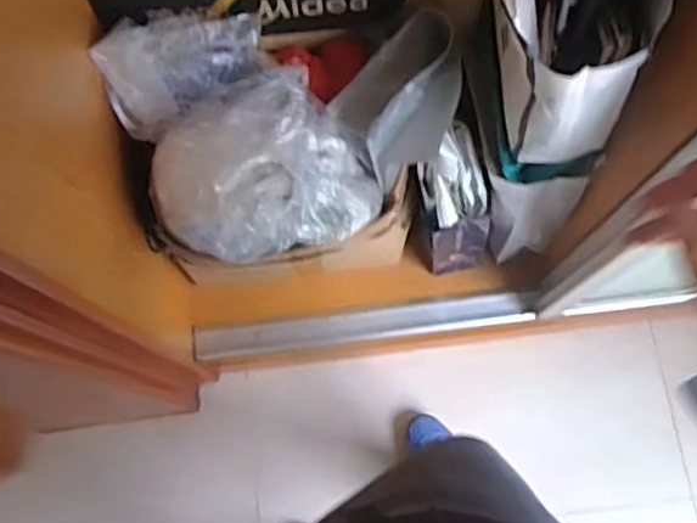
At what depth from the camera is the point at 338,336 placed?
1.30m

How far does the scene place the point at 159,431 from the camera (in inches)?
51.48

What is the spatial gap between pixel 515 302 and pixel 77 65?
0.83 m

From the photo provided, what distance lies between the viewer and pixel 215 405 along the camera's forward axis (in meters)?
1.32

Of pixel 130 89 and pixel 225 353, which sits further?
pixel 225 353

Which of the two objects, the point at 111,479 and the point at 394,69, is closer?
the point at 394,69

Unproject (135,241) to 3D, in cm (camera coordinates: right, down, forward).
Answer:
(-28.4, -2.7, 92.0)

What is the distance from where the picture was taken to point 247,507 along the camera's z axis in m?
1.30

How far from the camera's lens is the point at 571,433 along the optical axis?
1346 mm

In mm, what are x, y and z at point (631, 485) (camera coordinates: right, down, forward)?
(546, 432, 1317)

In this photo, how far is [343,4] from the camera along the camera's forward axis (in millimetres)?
896

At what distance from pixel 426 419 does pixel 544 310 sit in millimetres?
295

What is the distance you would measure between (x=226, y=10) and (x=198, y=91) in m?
0.11

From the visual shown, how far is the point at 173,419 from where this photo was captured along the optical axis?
131.5 centimetres

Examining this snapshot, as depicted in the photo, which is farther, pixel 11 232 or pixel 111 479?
pixel 111 479

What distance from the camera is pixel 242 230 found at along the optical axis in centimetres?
88.1

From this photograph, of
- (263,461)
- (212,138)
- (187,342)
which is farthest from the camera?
(263,461)

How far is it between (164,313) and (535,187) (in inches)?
23.25

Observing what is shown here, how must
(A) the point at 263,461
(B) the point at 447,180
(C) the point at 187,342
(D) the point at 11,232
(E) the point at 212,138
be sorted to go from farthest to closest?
1. (A) the point at 263,461
2. (C) the point at 187,342
3. (B) the point at 447,180
4. (E) the point at 212,138
5. (D) the point at 11,232

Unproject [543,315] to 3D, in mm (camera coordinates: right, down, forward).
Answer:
(342, 95, 1200)

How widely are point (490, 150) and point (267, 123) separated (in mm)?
313

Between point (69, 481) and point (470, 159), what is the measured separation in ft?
3.01

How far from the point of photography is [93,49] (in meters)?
0.83
